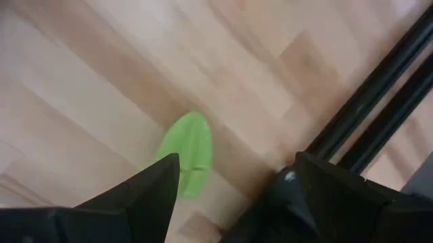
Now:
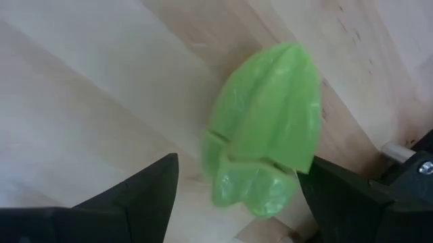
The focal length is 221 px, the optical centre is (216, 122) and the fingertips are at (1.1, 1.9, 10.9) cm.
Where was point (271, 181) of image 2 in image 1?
[192, 176]
